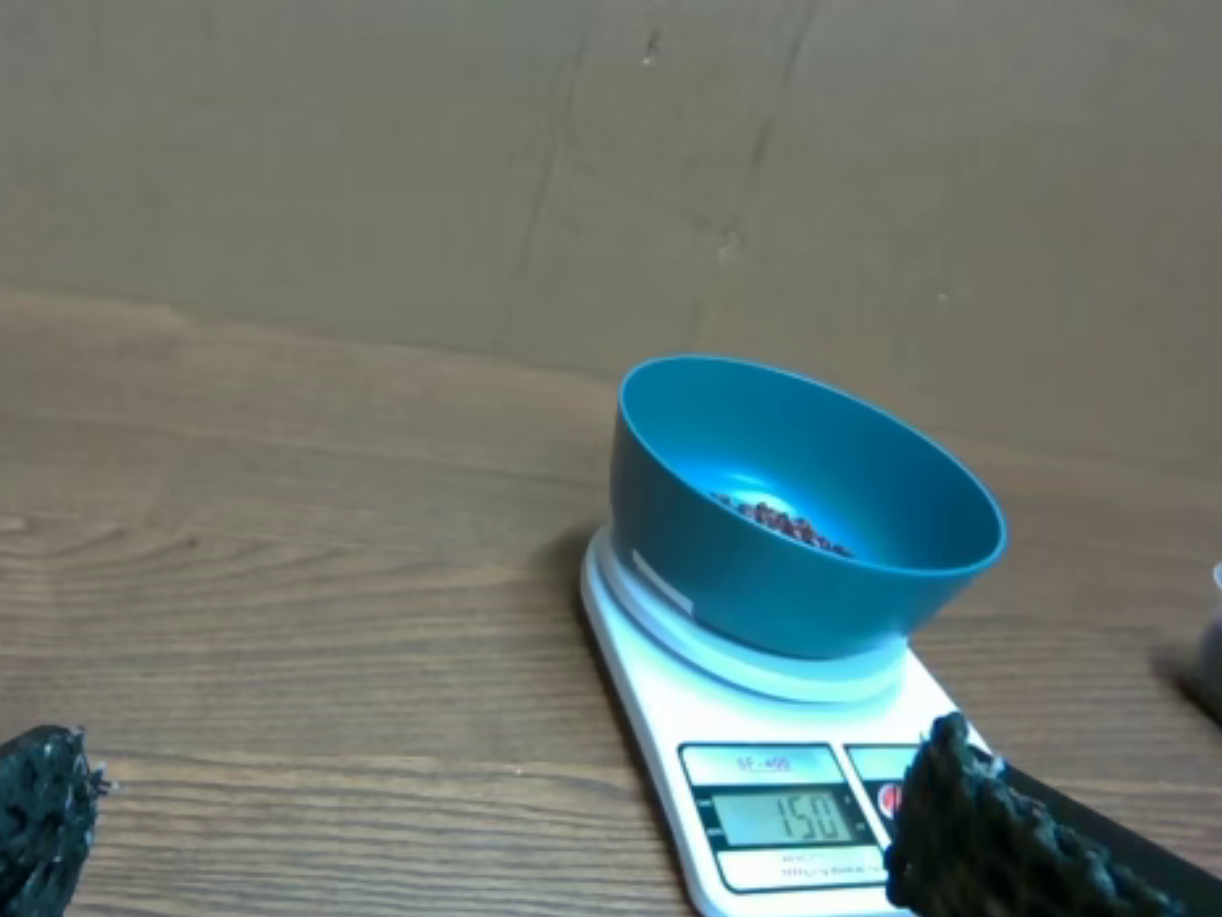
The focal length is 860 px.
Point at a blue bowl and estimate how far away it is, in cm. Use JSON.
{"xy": [737, 432], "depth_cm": 44.1}
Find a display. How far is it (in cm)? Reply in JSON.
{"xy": [789, 815], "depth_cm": 30.3}
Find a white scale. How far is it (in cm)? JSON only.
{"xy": [779, 737], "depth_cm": 32.7}
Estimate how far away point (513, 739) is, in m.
0.323
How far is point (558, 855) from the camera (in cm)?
28.5
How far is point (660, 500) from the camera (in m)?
0.326
